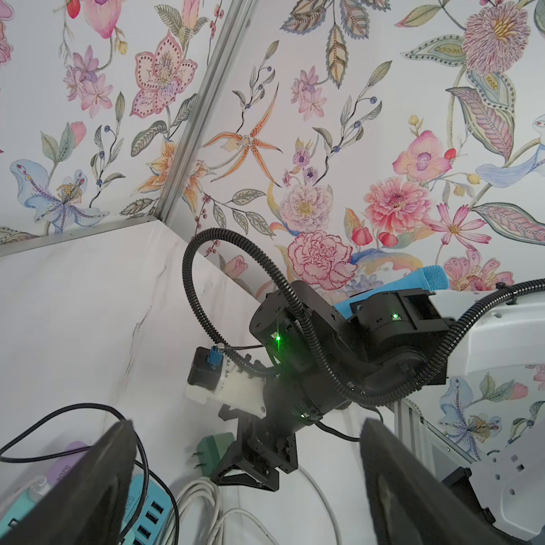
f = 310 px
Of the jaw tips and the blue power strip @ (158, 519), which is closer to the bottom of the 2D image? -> The blue power strip @ (158, 519) is nearer the bottom of the 2D image than the jaw tips.
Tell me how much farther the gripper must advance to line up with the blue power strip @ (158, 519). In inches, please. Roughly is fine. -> Approximately 4in.
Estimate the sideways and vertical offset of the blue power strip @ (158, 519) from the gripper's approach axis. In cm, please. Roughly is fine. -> It's 9cm left and 25cm down in the gripper's frame.
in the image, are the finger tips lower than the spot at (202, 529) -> No.
